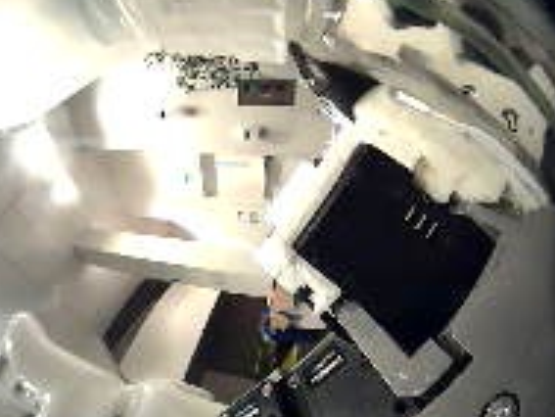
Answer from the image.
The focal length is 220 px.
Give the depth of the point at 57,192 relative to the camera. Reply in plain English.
The range from the camera to the point at 57,192 is 2.22 metres.
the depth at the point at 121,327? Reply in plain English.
In camera coordinates, the point at 121,327 has a depth of 3.35 metres.
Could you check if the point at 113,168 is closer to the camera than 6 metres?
Yes.
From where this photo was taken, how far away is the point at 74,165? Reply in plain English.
The distance from the camera to the point at 74,165 comes out to 2.51 metres.
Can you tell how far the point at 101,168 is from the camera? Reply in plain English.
In camera coordinates, the point at 101,168 has a depth of 3.04 metres.
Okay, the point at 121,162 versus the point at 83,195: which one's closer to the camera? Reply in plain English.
Of the point at 121,162 and the point at 83,195, the shallower in depth is the point at 83,195.
